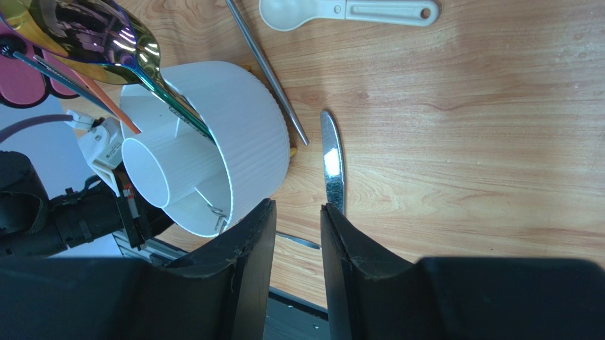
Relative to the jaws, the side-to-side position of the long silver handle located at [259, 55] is 0.04 m to the left.
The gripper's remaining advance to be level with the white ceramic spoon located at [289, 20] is 0.16 m.
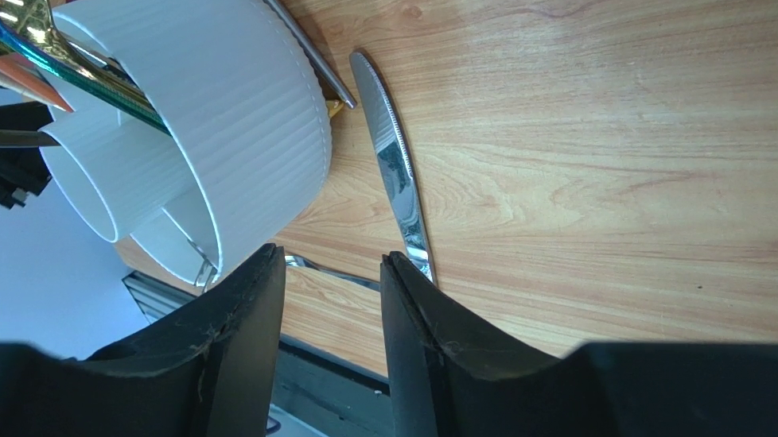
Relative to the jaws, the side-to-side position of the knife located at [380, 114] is 0.02 m to the right.
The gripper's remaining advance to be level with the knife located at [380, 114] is 0.10 m.
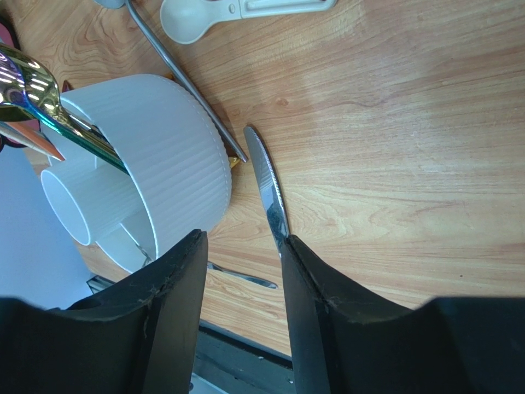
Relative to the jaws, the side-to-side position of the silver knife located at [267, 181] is 0.02 m to the right.
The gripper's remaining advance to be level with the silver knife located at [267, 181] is 0.10 m.
